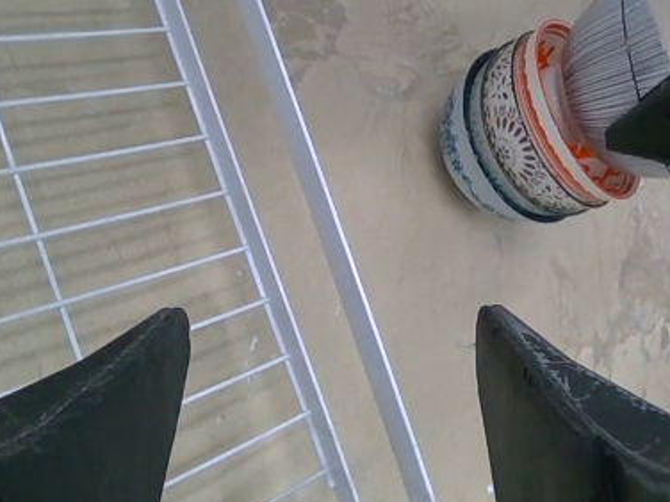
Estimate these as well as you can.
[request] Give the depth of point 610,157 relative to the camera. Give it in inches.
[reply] Approximately 14.1 in.
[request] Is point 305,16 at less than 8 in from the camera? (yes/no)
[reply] No.
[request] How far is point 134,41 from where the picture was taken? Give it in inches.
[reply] Approximately 13.9 in.
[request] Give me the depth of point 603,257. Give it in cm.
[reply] Approximately 55.5 cm.
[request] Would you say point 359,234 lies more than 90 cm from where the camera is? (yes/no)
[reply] No.
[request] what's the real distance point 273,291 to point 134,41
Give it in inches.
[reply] Approximately 5.9 in.
